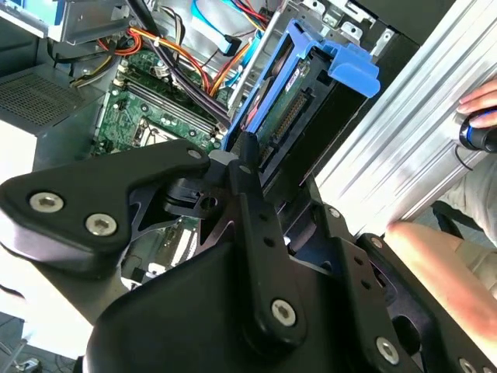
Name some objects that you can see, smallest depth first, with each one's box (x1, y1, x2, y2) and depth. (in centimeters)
1. black cable: [126, 0, 231, 129], 28.8 cm
2. blue cable: [225, 30, 262, 87], 32.3 cm
3. black cable: [47, 39, 107, 64], 40.1 cm
4. green motherboard: [92, 51, 222, 156], 42.8 cm

